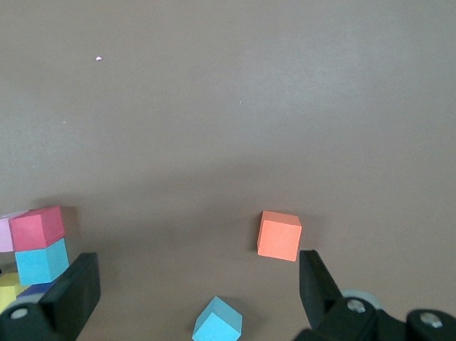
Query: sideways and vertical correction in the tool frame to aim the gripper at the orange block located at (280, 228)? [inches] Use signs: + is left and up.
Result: -4.2, -5.5
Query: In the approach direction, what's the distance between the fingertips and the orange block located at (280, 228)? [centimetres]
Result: 36.8
